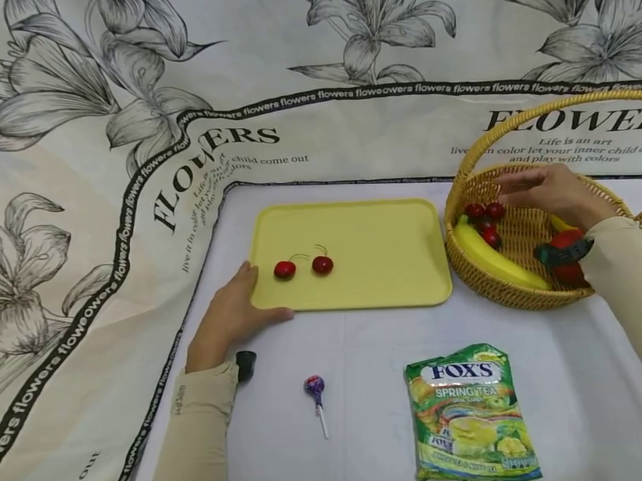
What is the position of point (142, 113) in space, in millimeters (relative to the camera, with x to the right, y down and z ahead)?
(-193, -152, 428)

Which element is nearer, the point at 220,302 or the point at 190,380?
the point at 190,380

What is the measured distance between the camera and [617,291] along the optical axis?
354 mm

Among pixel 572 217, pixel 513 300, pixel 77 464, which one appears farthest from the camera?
pixel 513 300

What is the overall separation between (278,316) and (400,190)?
1.105 ft

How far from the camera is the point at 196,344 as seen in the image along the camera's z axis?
45.5 cm

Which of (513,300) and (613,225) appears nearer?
(613,225)

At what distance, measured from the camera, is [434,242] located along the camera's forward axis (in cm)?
58.0

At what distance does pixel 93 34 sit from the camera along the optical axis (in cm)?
40.2

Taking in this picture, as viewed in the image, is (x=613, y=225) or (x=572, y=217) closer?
(x=613, y=225)

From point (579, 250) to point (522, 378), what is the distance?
0.628ft

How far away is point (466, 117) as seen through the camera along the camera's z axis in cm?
55.6

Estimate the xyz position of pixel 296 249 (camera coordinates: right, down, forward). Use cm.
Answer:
(-3.9, 1.7, 60.5)

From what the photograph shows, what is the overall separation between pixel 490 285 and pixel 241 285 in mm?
333

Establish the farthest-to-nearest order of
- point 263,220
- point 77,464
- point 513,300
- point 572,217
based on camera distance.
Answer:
point 263,220, point 513,300, point 572,217, point 77,464

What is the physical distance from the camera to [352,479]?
410 millimetres

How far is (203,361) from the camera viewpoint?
0.440 metres

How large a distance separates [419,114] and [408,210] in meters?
0.166

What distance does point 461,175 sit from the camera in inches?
17.32

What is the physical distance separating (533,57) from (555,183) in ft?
0.611

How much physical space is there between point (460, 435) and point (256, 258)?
1.283ft

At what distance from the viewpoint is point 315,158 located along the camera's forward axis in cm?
64.7

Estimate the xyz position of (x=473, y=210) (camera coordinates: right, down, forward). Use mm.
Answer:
(241, -53, 579)
